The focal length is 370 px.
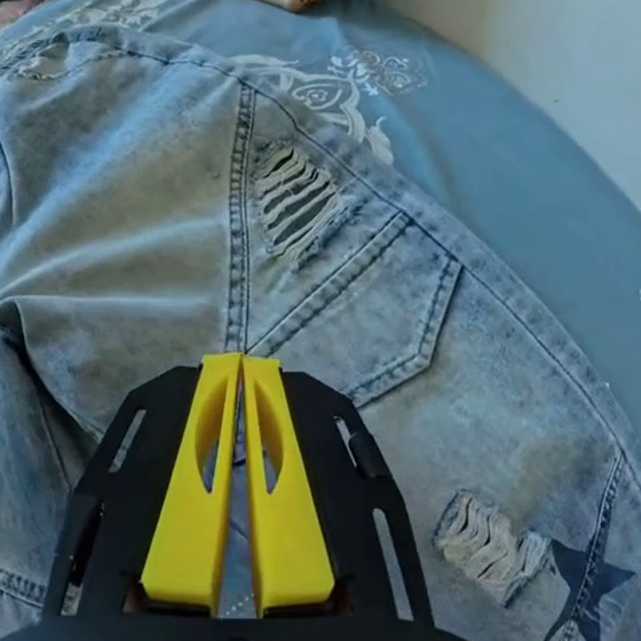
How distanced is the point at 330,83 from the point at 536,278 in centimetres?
30.2

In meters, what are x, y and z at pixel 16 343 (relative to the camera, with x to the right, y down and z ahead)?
(-0.207, 0.010, 0.201)

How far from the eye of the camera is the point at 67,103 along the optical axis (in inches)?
11.45

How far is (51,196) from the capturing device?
0.262m

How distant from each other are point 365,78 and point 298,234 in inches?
10.33

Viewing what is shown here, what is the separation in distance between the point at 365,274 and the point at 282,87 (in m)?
0.253

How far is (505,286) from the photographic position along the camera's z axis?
0.311 metres

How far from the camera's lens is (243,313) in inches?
10.44

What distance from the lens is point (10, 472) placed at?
17.0 centimetres

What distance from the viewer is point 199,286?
0.876ft

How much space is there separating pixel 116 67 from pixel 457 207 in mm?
385

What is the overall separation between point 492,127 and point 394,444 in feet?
1.281

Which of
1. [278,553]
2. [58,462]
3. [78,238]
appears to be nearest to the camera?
[278,553]

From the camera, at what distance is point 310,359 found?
259mm

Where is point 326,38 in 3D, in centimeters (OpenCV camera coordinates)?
(2.7, -39.0, 44.6)

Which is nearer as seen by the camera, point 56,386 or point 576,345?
point 56,386

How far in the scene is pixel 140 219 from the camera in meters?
0.271

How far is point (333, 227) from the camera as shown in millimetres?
307

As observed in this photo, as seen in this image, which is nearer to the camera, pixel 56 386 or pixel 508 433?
pixel 56 386

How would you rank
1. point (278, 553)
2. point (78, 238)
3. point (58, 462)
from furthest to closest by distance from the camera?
point (78, 238)
point (58, 462)
point (278, 553)

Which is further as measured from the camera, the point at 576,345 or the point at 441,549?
the point at 576,345

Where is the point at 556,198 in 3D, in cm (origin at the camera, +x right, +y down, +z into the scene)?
(26.9, -14.1, 37.7)

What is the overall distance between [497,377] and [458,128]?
0.284 m
